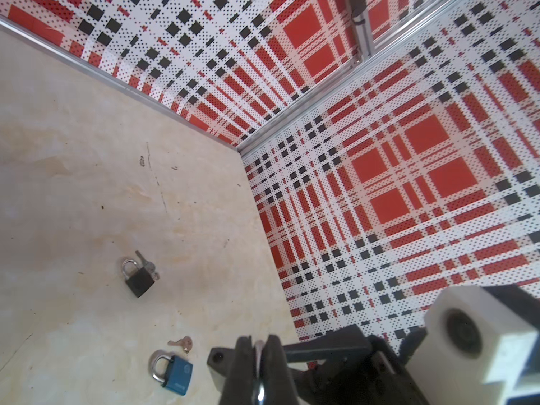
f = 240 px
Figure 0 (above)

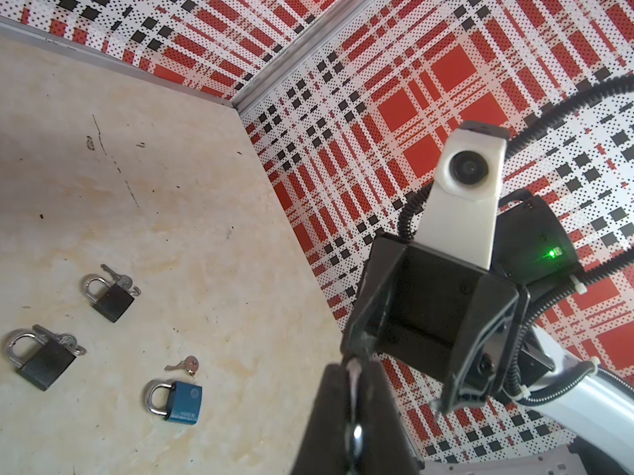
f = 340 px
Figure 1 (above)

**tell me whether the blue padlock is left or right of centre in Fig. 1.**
Left

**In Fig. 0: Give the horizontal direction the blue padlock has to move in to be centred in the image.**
Right

